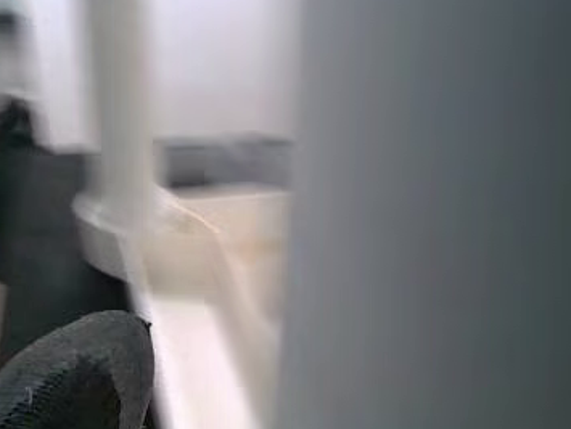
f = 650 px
Between the point at (185, 368) and the point at (441, 158), which is further from where the shot was taken? Answer: point at (185, 368)
distance from camera to the point at (213, 285)? Give it in metres. Number only. Answer: 0.35
The point at (499, 71) is how far from the point at (441, 158)? Give it in metres. Number only. Answer: 0.01
How much distance separates the camera from the point at (499, 71)? Give it in metres. Number only. Answer: 0.07
